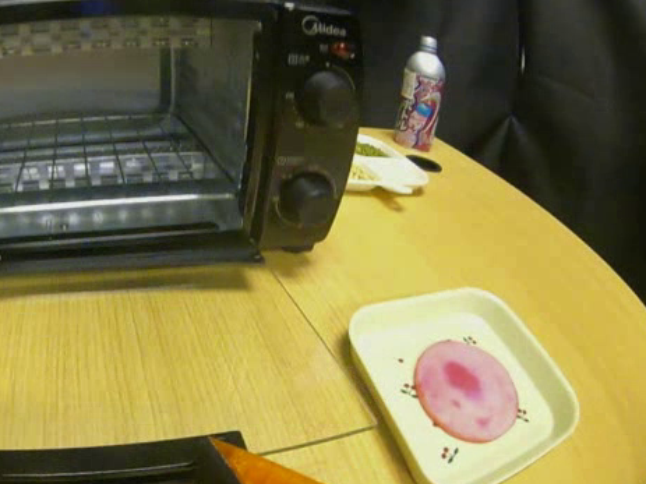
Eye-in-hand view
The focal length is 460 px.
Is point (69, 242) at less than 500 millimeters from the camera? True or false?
True
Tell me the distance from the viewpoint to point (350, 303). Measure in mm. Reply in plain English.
About 287 millimeters.
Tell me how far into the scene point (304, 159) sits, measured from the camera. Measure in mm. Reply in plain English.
It's 253 millimeters away.
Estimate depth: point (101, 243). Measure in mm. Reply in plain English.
Close to 228 millimeters.
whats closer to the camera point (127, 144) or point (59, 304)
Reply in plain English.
point (59, 304)
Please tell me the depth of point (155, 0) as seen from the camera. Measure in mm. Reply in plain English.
The depth is 171 millimeters.
